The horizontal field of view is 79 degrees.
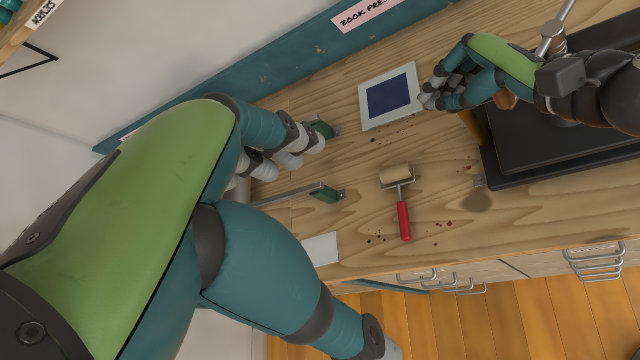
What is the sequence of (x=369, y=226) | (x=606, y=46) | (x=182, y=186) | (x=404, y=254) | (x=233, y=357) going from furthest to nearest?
(x=233, y=357) > (x=369, y=226) > (x=404, y=254) > (x=606, y=46) > (x=182, y=186)

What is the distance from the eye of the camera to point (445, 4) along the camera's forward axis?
3.042 feet

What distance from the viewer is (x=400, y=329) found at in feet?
5.451

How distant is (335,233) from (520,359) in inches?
37.93

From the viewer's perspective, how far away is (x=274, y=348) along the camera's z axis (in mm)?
2010

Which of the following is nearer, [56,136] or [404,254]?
[404,254]

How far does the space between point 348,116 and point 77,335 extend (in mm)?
980

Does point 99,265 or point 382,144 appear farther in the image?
point 382,144

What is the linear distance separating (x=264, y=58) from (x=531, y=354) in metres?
1.345

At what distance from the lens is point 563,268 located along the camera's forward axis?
116.8 cm

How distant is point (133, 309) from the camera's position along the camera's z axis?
0.237 ft

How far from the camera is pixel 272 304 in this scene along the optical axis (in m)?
0.106

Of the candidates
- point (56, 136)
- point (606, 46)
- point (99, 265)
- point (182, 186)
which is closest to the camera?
point (99, 265)

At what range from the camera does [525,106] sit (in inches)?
27.49

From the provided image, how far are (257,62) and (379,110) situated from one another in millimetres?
382

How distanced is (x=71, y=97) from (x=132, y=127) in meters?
0.200

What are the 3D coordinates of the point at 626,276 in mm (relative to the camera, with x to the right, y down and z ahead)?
(1014, 319, 1280)

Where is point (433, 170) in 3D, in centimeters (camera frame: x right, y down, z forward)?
(24.5, -2.1, 83.6)

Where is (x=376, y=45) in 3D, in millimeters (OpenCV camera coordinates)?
(151, -359, 1033)

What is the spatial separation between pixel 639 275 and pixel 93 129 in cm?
196.7

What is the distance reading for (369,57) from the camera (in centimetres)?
103.5

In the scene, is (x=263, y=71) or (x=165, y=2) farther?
(x=263, y=71)

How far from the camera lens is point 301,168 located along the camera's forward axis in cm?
106.2
